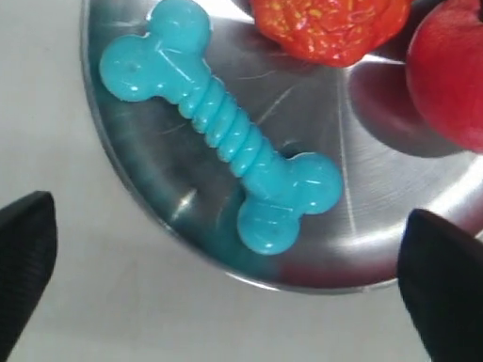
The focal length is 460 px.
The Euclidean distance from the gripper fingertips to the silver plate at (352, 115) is 15.8cm.
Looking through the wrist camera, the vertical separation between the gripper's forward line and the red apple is 3.0cm up.
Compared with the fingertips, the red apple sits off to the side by 10.4cm right.
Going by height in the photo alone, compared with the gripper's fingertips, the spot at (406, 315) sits lower.
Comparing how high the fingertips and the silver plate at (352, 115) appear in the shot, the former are lower.
